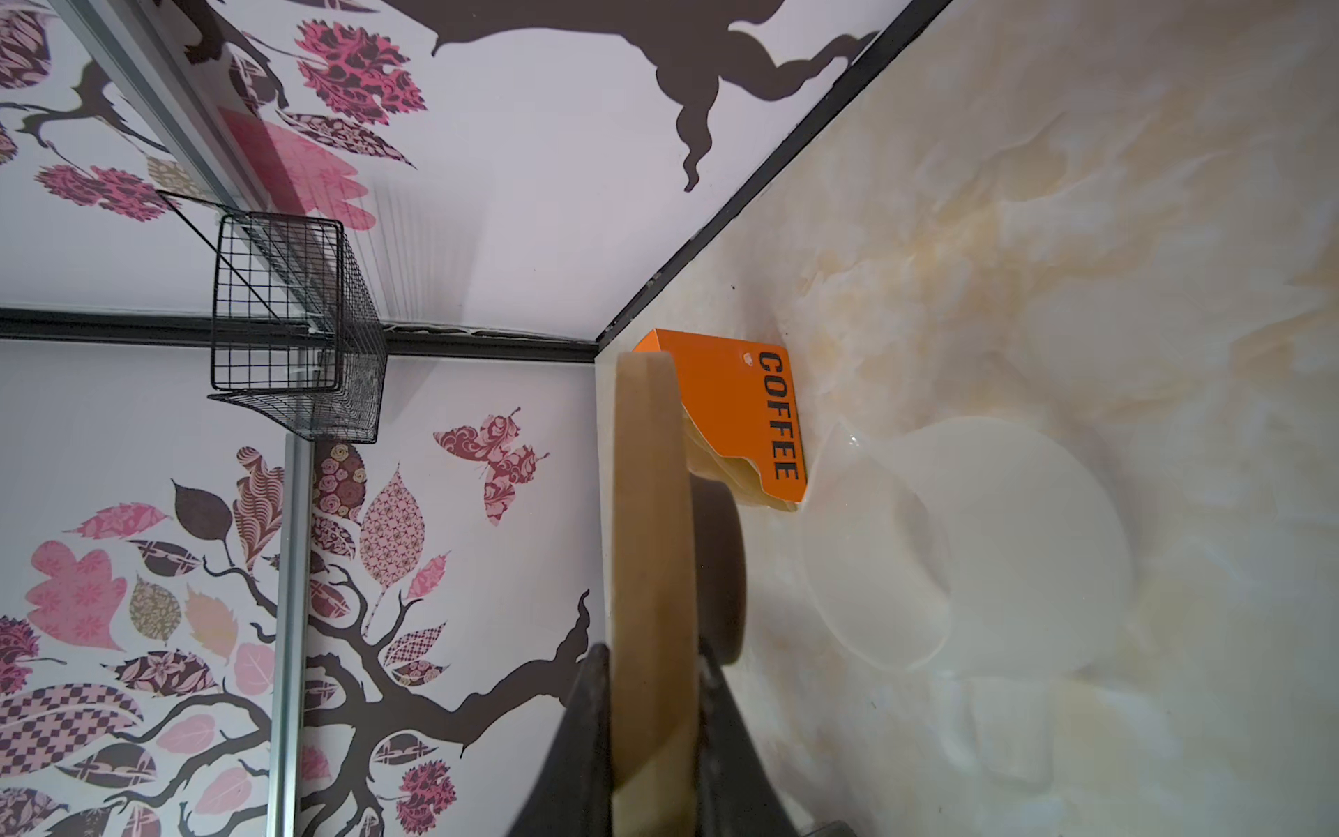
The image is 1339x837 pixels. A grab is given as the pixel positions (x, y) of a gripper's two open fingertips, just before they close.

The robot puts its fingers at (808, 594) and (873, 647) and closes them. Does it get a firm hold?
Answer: No

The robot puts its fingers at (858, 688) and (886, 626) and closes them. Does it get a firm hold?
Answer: No

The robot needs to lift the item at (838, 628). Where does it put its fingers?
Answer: [[831, 643], [845, 593]]

